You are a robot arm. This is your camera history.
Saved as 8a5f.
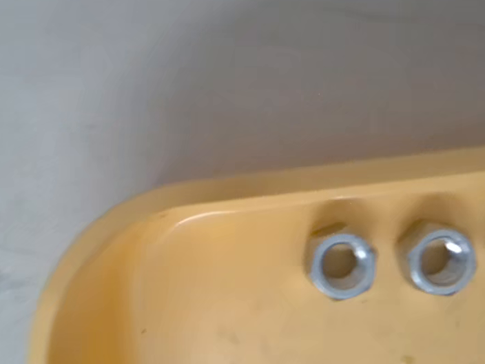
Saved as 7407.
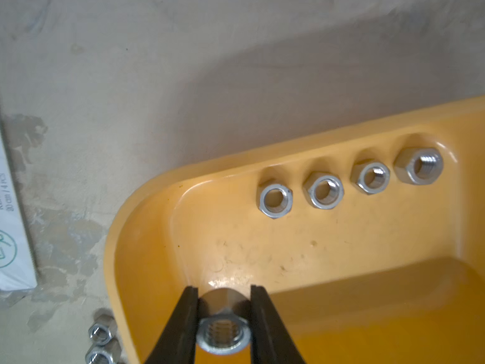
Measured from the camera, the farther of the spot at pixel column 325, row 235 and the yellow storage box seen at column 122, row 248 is the spot at pixel column 325, row 235.
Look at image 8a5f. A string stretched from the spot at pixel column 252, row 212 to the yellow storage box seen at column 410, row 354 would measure 3.3 inches.
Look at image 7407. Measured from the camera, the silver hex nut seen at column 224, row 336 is 3.2 inches away.
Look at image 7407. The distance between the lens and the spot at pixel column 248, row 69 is 5.9 inches.
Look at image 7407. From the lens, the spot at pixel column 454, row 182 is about 6.8 inches away.
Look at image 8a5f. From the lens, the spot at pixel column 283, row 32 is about 7.1 inches away.
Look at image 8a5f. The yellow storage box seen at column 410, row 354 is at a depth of 7.5 inches.
